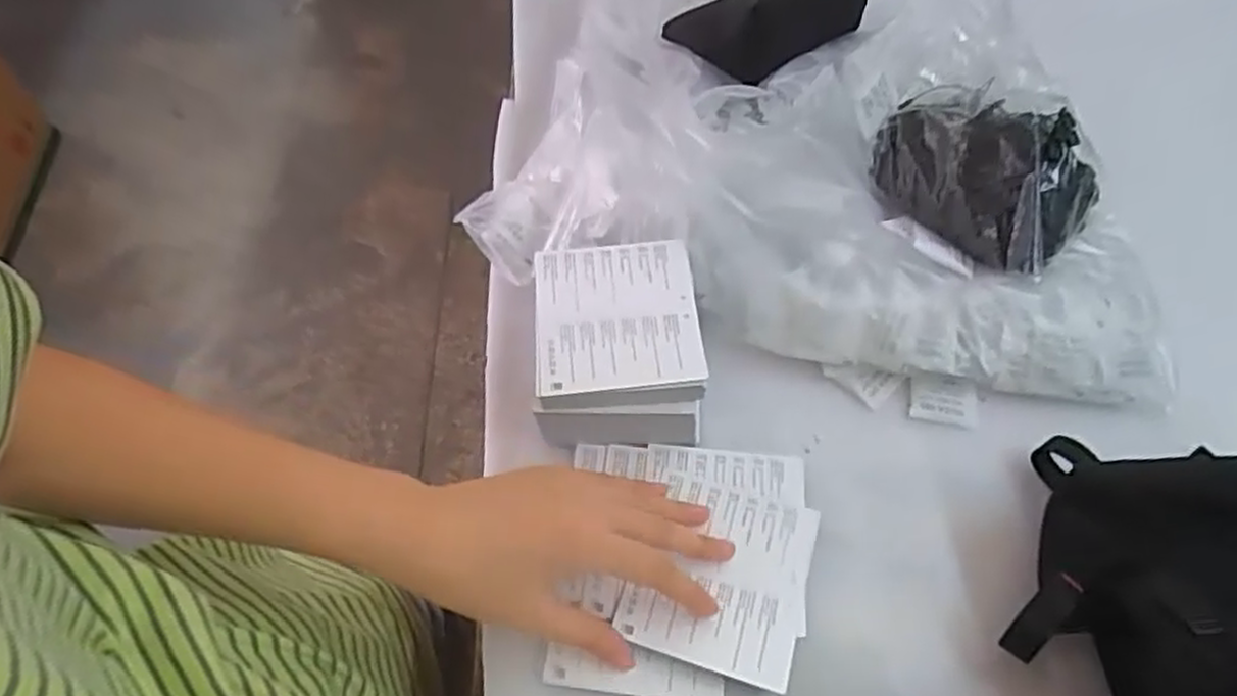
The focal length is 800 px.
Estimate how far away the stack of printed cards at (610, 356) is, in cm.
46.8
